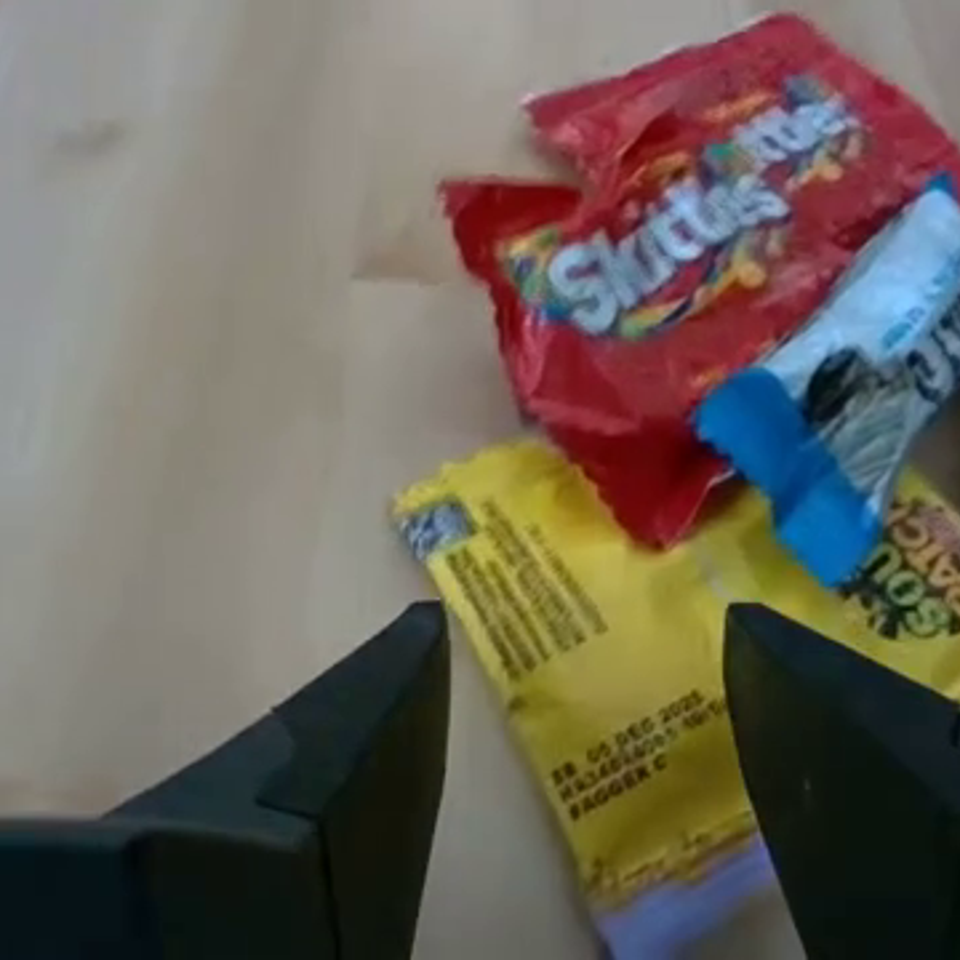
Panning which way, left or right, would be a mistake if you want the red candy seen at (750, 148) centred in the shot?
left
Would the red candy seen at (750, 148) have to move rightward in the picture to reach its centre?
no
In the OpenGL convention, where the camera looks down the negative z axis, which object has a z value nearer to zero, the yellow Sour Patch packet seen at (590, 614) or the red candy seen at (750, 148)?
the yellow Sour Patch packet
